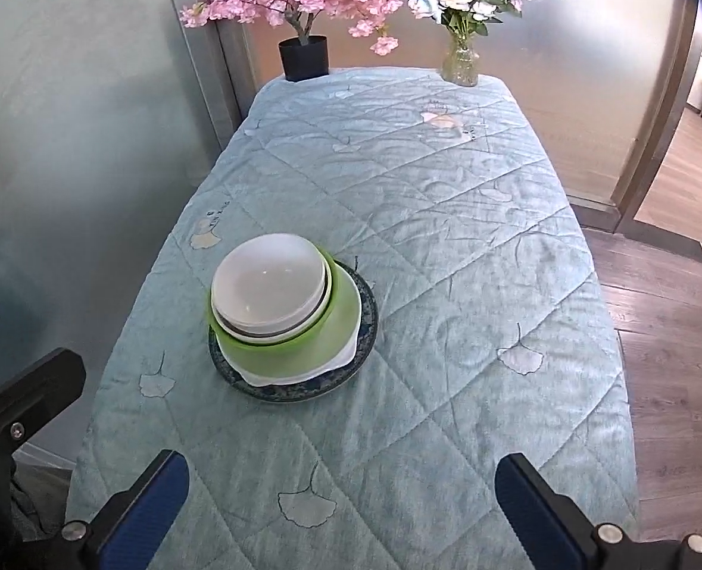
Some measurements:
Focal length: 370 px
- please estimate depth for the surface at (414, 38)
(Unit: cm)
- Somewhere near 84cm.
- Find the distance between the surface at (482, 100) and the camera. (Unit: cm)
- It's 73cm away.
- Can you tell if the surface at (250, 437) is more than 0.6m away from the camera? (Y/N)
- N.
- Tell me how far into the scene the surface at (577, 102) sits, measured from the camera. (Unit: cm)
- 91cm, roughly.
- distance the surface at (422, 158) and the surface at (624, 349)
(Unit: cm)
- Around 84cm.
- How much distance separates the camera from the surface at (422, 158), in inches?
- Around 22in.
